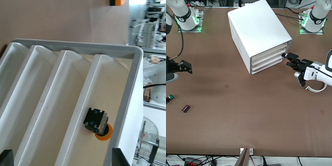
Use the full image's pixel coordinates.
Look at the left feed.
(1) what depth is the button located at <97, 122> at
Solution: About 10.9 in
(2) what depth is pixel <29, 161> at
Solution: About 10.5 in
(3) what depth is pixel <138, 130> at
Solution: About 15.7 in
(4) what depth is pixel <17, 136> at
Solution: About 12.6 in
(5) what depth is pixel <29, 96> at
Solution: About 13.1 in
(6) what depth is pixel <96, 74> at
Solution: About 11.3 in
